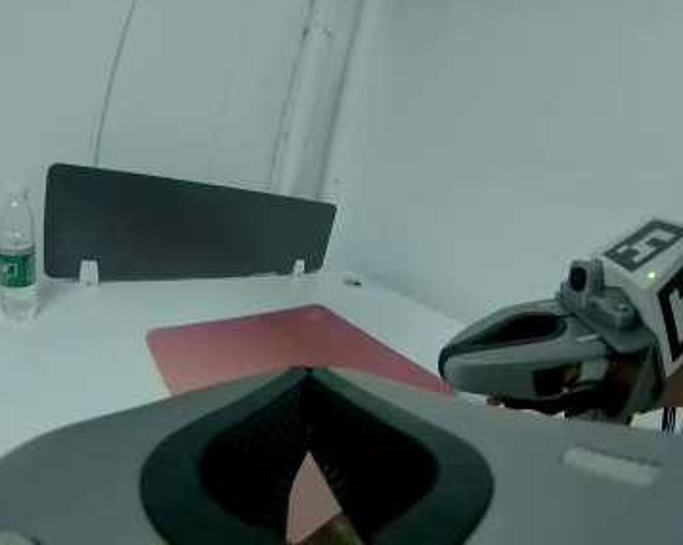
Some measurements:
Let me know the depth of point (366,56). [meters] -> 0.864
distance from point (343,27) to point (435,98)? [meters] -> 0.425
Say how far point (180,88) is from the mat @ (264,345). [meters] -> 0.644
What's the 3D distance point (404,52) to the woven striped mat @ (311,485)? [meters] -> Not in view
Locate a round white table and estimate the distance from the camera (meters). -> Not in the image
